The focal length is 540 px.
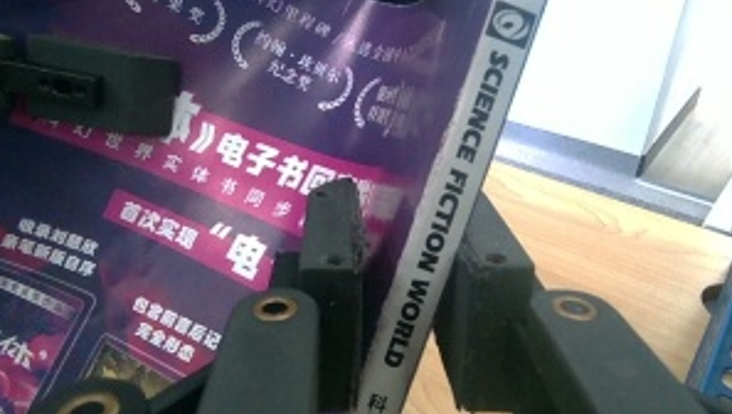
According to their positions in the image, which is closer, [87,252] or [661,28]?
[87,252]

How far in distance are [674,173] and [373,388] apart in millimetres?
1863

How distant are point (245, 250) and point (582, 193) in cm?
38.6

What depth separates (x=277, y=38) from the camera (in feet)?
0.509

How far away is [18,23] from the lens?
149mm

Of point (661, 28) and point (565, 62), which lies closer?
point (661, 28)

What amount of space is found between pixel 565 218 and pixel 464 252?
1.308 feet

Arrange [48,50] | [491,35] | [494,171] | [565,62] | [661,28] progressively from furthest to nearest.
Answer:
[565,62], [661,28], [494,171], [48,50], [491,35]

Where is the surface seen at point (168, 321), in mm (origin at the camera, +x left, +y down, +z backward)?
(59, 34, -159)

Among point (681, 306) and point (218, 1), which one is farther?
point (681, 306)

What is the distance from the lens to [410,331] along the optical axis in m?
0.076

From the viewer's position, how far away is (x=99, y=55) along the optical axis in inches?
5.56

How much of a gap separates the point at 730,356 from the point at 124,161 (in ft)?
1.107

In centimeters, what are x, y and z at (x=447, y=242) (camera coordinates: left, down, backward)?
(-1.1, 0.5, -7.0)

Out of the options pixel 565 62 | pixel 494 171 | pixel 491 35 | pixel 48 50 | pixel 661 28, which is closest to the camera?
pixel 491 35

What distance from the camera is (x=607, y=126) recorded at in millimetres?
1702

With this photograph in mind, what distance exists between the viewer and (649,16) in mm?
1503

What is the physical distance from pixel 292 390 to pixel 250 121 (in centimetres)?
11.6

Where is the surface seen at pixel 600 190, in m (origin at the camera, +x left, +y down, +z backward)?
(-0.706, -0.049, -1.641)

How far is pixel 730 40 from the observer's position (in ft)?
9.180

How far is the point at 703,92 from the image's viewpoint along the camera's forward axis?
221.6 centimetres

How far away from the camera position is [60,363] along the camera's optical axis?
15.9 centimetres

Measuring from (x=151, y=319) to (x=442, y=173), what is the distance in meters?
0.124
